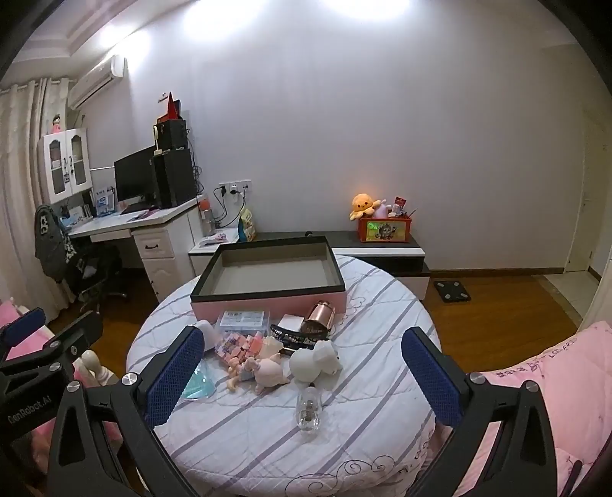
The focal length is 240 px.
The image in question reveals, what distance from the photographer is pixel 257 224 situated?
1.692 metres

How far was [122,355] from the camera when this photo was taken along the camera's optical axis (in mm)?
1131

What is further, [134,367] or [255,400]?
[134,367]

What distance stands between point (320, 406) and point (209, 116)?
69.19 inches

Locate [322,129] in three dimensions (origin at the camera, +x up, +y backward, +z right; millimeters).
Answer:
(855, -1342, 136)

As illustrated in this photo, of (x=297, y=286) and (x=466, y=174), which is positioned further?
(x=466, y=174)

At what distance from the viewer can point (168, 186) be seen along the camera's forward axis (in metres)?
1.267

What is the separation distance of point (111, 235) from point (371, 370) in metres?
1.725

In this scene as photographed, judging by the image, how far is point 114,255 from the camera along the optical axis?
5.233 feet

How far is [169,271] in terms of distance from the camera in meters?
1.328

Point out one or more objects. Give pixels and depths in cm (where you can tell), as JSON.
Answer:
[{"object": "small doll", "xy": [263, 373], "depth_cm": 28.7}, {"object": "small clear bottle", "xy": [308, 409]}, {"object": "orange toy box", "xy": [387, 229], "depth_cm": 138.4}, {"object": "striped white cloth", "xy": [364, 420], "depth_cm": 23.8}, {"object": "pink bed cover", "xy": [554, 382]}]

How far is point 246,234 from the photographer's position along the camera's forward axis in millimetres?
1544

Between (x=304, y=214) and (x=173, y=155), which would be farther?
(x=304, y=214)

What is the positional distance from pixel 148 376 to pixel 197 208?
5.428 feet

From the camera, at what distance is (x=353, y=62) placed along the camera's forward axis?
1.093m

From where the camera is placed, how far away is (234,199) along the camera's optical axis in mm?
1605

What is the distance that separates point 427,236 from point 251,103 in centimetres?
157.4

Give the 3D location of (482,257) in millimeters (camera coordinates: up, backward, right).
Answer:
(41, -1587, 1544)
